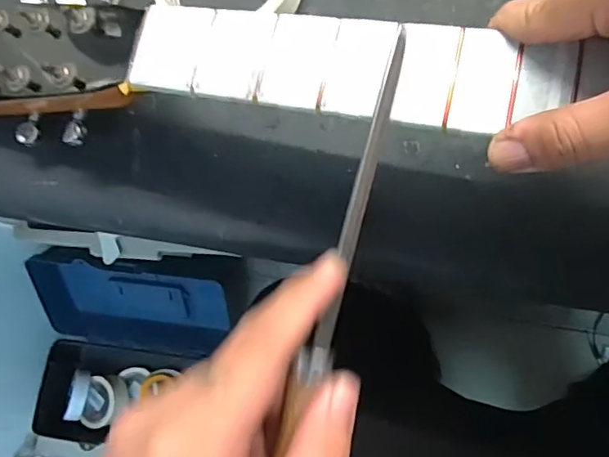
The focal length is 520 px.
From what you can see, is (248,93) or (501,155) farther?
(248,93)

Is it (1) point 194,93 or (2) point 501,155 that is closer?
(2) point 501,155

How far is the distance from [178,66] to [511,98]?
0.159m

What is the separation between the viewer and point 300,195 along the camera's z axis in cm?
31.9

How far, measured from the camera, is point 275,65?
0.831 ft

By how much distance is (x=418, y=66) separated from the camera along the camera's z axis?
9.18 inches

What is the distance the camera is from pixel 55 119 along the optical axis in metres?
0.342

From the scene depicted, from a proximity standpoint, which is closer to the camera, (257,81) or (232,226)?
(257,81)

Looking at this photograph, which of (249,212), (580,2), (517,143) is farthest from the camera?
(249,212)

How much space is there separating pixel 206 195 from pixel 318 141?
75 mm

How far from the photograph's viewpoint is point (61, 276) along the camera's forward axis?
104.4 centimetres

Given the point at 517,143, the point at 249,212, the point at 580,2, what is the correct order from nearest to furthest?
the point at 580,2 < the point at 517,143 < the point at 249,212

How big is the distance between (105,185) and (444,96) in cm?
21.5

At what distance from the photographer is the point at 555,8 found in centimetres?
18.9

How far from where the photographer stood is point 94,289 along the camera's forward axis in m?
1.081

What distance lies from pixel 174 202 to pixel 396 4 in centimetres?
18.5

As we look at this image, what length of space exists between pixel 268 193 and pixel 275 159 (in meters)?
0.021

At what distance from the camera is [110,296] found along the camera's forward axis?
43.06 inches

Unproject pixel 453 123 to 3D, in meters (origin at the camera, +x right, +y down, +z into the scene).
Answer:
(0.065, -0.045, 0.221)

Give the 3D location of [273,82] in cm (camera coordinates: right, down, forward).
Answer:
(-1.3, -6.8, 25.2)

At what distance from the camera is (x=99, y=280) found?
107.4cm

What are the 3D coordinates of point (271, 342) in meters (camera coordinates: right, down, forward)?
(-0.011, 0.040, 0.184)
